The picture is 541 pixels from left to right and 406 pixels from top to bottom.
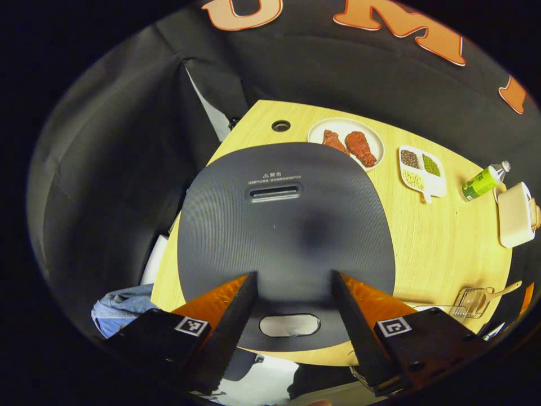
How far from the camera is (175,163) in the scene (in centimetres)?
88.8

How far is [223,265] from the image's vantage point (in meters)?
0.164

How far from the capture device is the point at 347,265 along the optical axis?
0.147 m

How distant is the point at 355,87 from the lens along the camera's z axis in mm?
371

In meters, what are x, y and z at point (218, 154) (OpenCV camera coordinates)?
(-0.159, -0.162, 0.509)

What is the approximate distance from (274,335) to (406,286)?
0.296 m

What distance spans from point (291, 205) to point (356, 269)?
0.096 m

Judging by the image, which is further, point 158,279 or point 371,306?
point 158,279

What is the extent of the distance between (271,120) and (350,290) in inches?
22.38

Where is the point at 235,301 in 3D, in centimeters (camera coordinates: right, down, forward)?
(-2.7, 7.6, 10.6)

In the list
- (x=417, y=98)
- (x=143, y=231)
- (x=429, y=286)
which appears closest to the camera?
(x=429, y=286)

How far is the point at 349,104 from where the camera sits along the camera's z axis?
452 millimetres

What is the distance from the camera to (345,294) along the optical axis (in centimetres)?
10.6

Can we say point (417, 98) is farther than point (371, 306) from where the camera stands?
Yes

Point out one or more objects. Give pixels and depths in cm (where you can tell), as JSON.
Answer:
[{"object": "dark grey rice cooker", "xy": [287, 225], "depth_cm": 17.2}, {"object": "holder", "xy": [470, 304]}]

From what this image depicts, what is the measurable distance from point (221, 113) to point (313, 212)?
1.035 m

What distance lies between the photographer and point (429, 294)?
0.221 metres

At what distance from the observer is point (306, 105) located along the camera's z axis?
0.541 metres
